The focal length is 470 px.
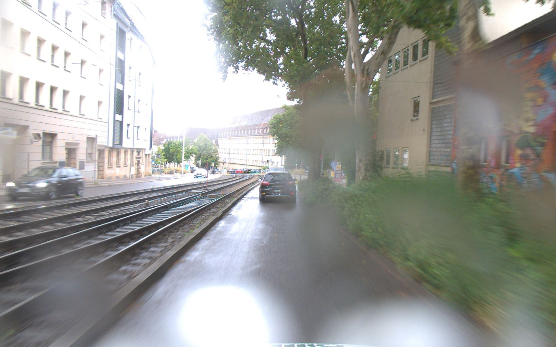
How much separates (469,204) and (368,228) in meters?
2.06

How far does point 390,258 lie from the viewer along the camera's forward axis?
779 cm

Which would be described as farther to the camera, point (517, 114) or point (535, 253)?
point (517, 114)

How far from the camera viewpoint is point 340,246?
9.70 metres

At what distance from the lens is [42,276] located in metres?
6.72

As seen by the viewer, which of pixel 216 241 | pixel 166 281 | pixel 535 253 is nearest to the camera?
pixel 535 253

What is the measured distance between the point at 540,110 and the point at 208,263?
9.28 metres

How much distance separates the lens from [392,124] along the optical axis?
30761mm

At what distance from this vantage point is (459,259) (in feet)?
15.6

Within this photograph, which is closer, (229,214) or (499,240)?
(499,240)

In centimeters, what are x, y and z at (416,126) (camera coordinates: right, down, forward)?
(770, -242, 2692)

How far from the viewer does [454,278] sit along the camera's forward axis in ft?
17.3

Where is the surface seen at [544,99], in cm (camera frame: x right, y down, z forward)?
(659, -172, 1177)

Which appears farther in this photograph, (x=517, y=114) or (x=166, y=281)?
(x=517, y=114)

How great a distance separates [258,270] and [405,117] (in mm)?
23143

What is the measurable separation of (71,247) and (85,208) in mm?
8719

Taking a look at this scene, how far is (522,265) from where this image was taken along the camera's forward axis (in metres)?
4.64

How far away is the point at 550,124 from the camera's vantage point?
1145 centimetres

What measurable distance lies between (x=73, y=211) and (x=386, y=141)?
840 inches

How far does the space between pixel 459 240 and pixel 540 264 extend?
1.07 metres

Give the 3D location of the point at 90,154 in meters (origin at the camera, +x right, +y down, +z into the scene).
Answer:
(-17.65, -1.40, 42.90)

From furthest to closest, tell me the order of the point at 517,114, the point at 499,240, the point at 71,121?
1. the point at 71,121
2. the point at 517,114
3. the point at 499,240

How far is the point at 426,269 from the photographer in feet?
18.3
